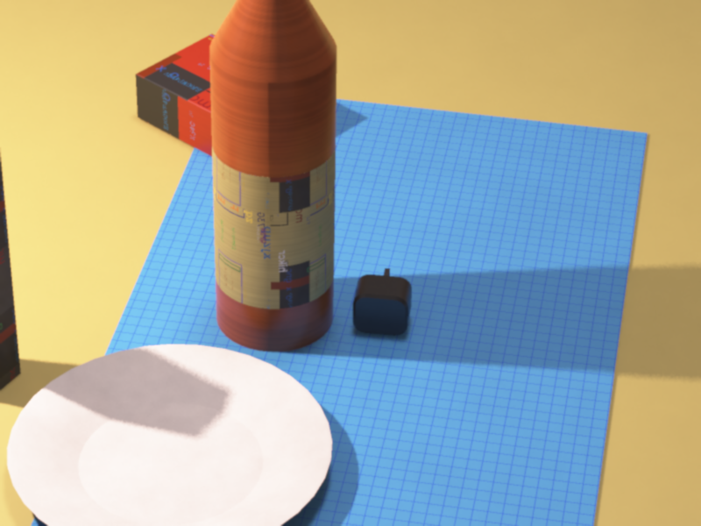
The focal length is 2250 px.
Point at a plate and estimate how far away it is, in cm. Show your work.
Pixel: (170, 442)
Opposite edges: (10, 435), (330, 435)
Size in pixels = 330 - 10 = 320 px
Real size ≈ 22.0 cm
Depth = focal length * real size / size in pixels = 2250 * 22.0 / 320 = 154.7 cm
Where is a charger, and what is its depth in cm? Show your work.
Pixel: (382, 304)
Opposite edges: (379, 333), (385, 268)
Size in pixels = sqrt((385 - 379)^2 + (333 - 268)^2) = 65 px
Real size ≈ 5.1 cm
Depth = focal length * real size / size in pixels = 2250 * 5.1 / 65 = 176.5 cm
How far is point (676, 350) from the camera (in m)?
1.670
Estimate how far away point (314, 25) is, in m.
1.531
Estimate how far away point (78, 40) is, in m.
2.017
